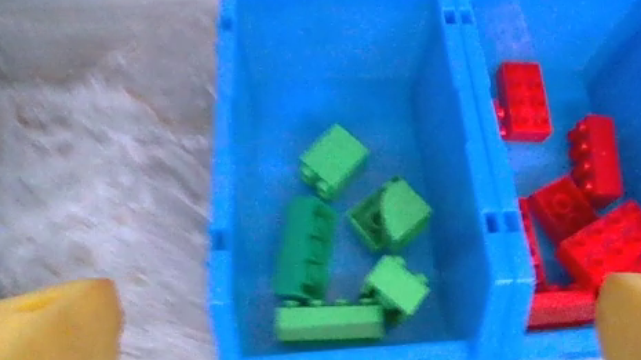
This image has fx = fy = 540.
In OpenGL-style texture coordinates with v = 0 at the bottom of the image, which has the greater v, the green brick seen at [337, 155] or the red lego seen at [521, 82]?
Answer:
the red lego
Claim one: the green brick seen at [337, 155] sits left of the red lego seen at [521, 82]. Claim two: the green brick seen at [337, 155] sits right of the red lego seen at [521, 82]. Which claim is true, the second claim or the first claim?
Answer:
the first claim
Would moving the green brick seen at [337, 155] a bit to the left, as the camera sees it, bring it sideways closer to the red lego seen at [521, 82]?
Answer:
no
